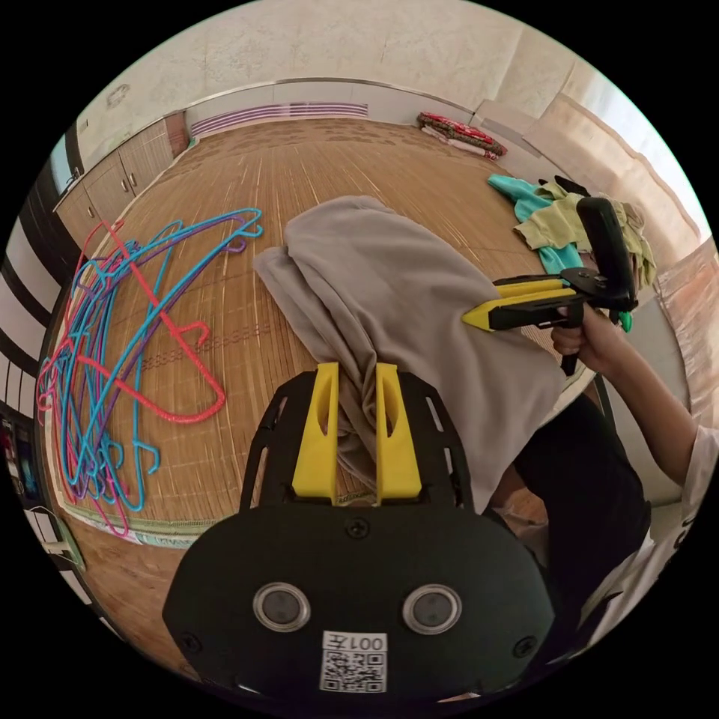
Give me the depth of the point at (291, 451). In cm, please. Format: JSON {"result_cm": 7.2}
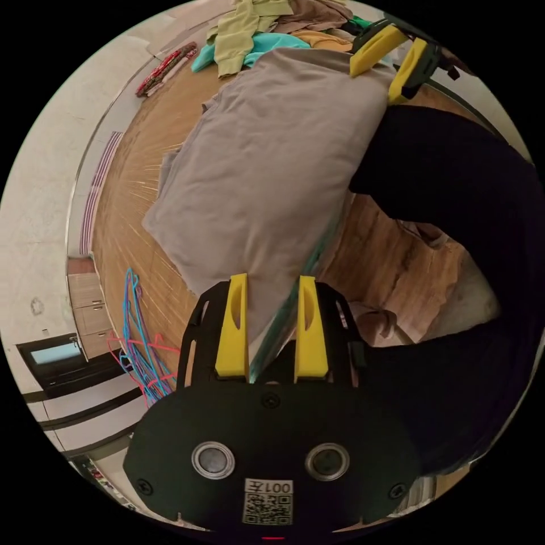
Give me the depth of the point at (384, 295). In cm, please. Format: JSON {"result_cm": 60.0}
